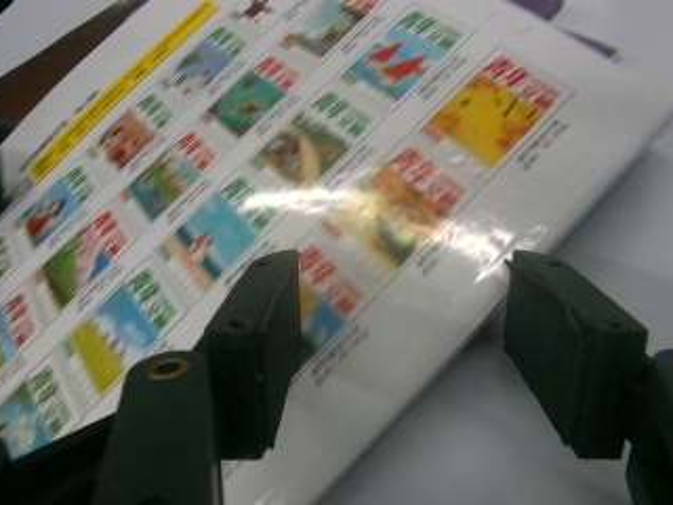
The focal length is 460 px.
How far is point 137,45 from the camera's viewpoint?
181mm

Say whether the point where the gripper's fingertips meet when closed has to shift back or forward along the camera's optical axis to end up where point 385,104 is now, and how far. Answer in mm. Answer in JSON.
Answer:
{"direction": "forward", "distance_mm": 21}

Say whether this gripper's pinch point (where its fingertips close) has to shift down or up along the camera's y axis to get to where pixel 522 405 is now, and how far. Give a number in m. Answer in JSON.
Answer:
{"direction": "down", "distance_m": 0.030}

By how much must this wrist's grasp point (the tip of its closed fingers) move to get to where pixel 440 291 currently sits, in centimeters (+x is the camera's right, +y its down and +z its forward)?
(0.6, 0.1, -1.8)

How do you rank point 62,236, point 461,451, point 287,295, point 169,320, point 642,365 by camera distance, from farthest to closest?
point 62,236
point 169,320
point 461,451
point 287,295
point 642,365

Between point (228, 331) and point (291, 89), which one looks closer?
point (228, 331)

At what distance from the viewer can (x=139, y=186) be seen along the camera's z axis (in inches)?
6.09

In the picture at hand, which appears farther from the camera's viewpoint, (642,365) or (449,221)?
(449,221)

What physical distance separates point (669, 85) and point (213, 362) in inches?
5.95

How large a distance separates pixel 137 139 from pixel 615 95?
0.149 metres

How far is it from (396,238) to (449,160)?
0.105 feet

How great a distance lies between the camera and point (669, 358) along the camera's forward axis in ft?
0.192

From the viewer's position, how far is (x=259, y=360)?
67 millimetres

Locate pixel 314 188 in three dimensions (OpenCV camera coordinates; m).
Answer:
(-0.006, -0.018, 0.131)

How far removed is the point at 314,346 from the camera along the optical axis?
0.097 metres

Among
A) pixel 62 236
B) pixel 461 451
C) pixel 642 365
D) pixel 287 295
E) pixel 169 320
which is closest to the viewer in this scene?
pixel 642 365

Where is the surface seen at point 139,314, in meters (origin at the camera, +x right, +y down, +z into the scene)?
(-0.057, 0.018, 0.137)

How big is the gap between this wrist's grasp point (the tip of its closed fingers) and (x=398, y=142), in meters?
0.041

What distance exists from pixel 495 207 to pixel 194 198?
0.090m

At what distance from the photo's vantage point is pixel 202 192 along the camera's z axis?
0.474 ft

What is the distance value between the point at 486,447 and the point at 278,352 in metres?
0.063

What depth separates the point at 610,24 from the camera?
15.1cm

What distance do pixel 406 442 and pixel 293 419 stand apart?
0.119ft

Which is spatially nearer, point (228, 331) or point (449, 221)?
point (228, 331)

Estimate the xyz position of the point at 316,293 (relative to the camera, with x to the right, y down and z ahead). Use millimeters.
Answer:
(-4, 9, 103)

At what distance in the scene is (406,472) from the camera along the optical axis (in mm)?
110

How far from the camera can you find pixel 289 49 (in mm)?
153
